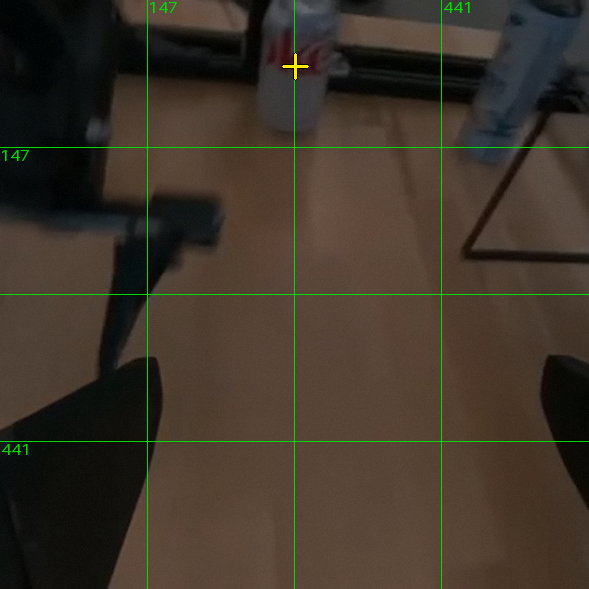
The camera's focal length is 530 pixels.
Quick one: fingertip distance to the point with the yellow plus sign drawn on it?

42 cm

